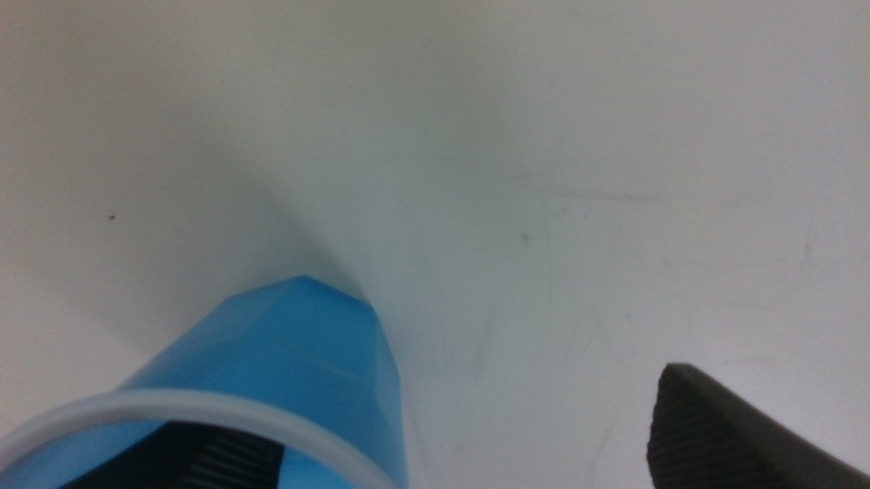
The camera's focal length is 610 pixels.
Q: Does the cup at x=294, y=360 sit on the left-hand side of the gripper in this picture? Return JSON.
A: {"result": true}
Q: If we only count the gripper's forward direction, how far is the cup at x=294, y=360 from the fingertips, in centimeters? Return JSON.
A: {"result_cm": 1.0}
